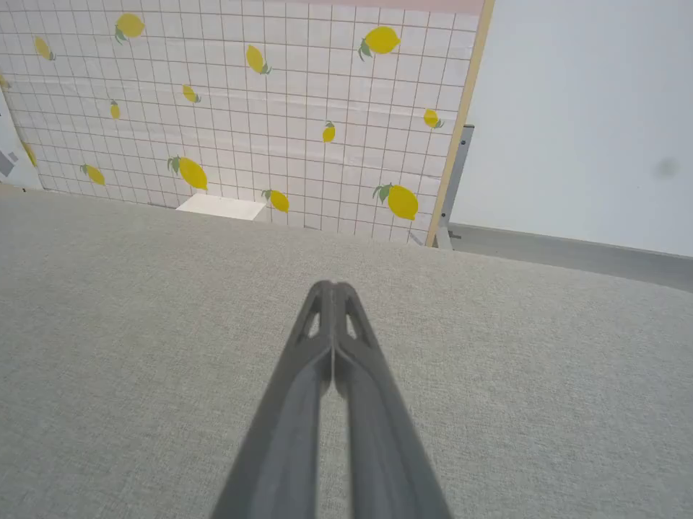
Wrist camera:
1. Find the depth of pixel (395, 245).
42cm.
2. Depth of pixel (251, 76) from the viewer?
77cm.
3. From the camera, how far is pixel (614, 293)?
40cm.
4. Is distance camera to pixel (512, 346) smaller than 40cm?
Yep.
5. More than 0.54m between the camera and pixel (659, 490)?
Nope.
